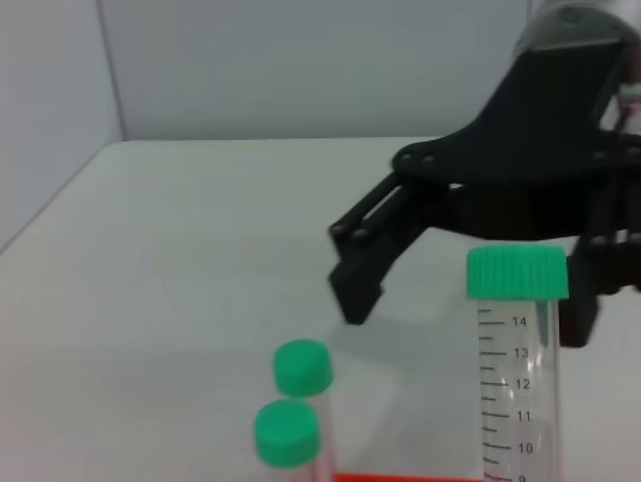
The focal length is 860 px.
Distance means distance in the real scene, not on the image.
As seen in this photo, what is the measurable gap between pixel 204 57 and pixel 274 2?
85 mm

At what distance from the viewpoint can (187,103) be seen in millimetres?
812

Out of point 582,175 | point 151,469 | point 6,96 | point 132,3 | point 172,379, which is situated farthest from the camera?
point 132,3

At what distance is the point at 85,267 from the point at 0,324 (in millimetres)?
77

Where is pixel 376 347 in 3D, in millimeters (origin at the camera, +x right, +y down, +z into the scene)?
(32, 61, 492)

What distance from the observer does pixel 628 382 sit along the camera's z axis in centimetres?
45.4

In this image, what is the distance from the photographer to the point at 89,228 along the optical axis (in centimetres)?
65.3

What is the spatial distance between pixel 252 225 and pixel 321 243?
63 mm

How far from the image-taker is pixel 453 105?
0.785 meters

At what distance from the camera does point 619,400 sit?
17.34 inches

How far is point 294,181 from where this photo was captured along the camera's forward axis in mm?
711

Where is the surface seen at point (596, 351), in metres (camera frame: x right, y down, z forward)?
(0.152, 0.061, 0.480)

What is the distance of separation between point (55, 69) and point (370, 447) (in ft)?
1.442

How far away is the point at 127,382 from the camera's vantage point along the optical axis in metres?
0.475

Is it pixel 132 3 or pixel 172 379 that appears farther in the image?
pixel 132 3

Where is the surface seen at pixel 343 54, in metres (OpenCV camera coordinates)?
(0.021, -0.168, 0.771)

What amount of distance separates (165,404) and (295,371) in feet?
0.596

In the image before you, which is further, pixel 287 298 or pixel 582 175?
pixel 287 298

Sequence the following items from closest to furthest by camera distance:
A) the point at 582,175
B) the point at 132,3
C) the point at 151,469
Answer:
the point at 582,175 < the point at 151,469 < the point at 132,3

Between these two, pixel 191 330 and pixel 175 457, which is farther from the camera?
pixel 191 330

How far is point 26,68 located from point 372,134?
314 mm

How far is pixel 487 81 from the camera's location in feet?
2.526

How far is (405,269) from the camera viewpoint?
568 millimetres
